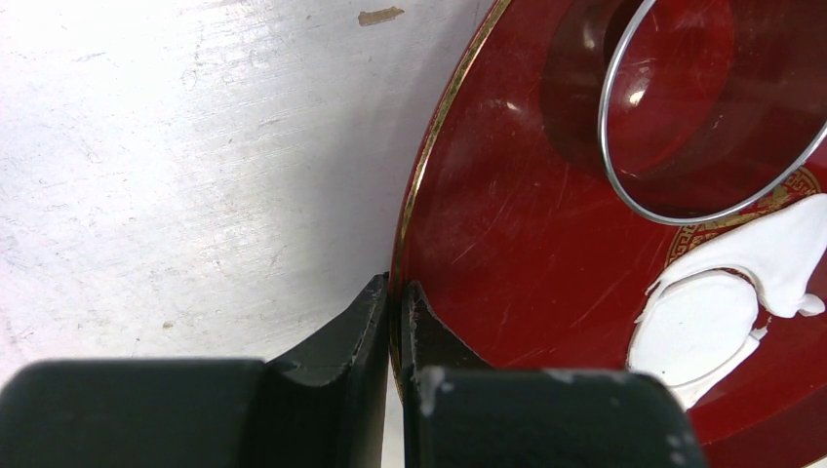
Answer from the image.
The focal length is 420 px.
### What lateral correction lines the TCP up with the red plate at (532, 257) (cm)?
4.9 right

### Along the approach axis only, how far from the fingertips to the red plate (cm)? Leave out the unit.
1.1

